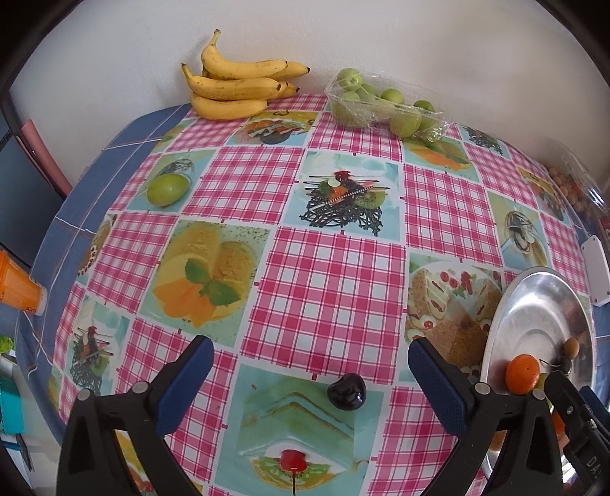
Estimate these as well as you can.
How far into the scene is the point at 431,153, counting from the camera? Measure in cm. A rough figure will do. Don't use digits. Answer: twenty-six centimetres
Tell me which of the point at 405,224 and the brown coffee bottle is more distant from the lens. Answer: can't see any brown coffee bottle
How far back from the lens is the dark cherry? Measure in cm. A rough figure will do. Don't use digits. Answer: fourteen centimetres
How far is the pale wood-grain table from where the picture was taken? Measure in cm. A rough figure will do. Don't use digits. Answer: no pale wood-grain table visible
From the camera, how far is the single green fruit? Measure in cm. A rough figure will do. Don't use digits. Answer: twenty-two centimetres
